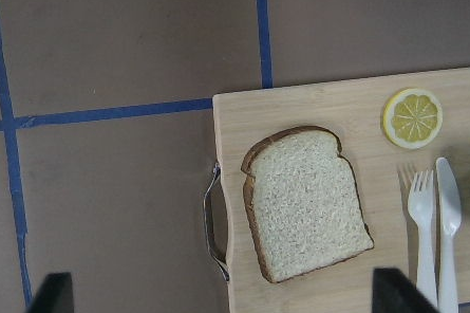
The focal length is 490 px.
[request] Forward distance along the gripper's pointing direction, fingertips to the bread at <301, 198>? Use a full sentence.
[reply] In the gripper's forward direction, the gap from the tips to the bread at <301, 198> measures 30cm.
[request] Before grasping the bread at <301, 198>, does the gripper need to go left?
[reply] No.
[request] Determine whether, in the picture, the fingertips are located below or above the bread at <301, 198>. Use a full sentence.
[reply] In the picture, the fingertips are below the bread at <301, 198>.
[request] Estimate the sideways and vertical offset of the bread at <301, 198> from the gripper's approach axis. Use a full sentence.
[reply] To center the bread at <301, 198> on the tool axis, the gripper moves 10cm right and 6cm down.
